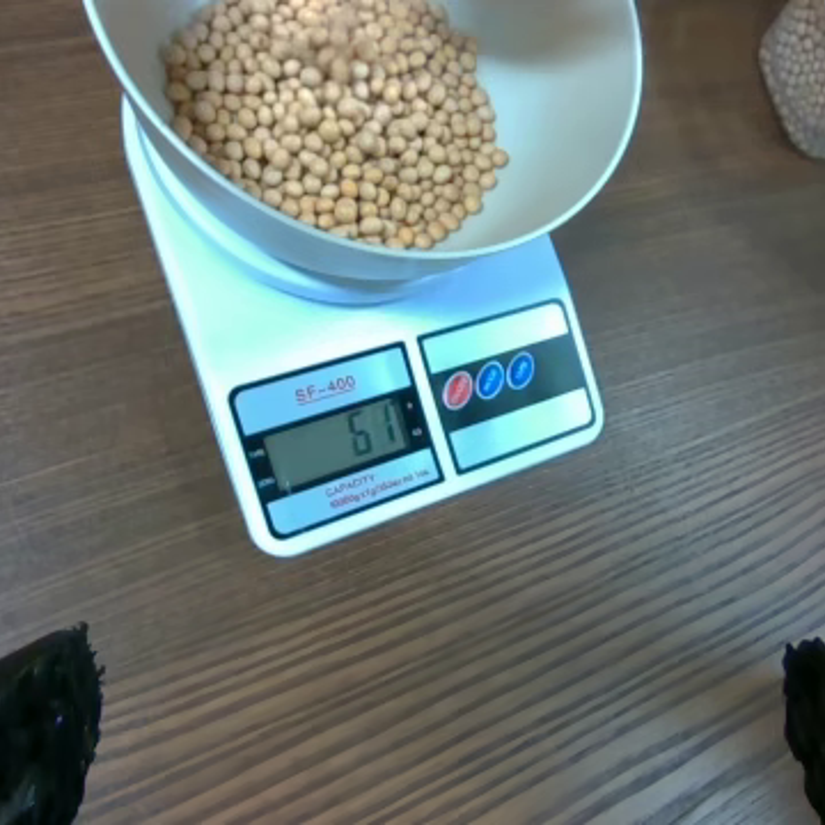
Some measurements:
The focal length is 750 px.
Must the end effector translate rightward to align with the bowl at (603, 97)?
Yes
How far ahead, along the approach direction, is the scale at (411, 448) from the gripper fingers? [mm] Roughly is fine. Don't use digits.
One hundred seventy-six millimetres
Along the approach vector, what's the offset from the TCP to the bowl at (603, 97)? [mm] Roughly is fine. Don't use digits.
One hundred ninety-seven millimetres
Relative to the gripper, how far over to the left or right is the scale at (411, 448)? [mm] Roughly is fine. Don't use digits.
Left: nineteen millimetres
